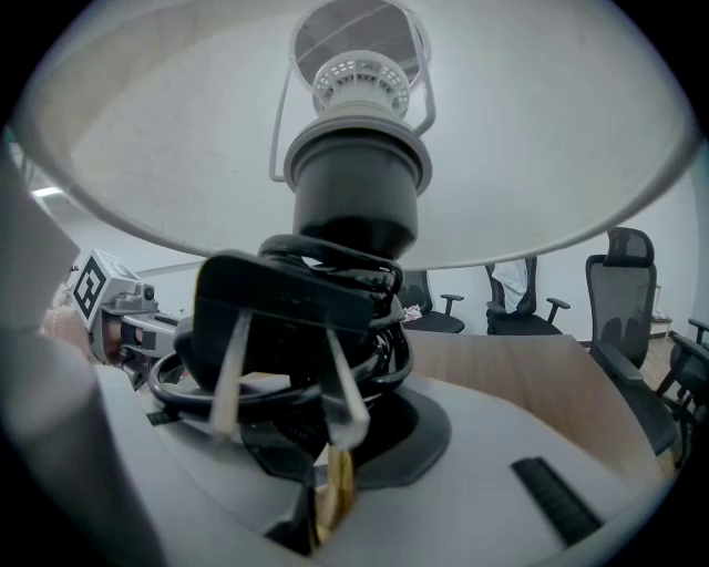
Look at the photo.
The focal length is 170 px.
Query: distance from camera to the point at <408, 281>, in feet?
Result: 5.4 ft
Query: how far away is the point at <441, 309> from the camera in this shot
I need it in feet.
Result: 5.4 ft
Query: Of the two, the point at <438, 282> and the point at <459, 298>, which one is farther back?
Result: The point at <438, 282>
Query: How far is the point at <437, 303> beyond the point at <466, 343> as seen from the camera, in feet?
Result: 4.0 ft
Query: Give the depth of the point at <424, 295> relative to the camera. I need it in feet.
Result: 5.4 ft
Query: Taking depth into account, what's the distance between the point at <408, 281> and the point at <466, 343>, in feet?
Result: 3.9 ft
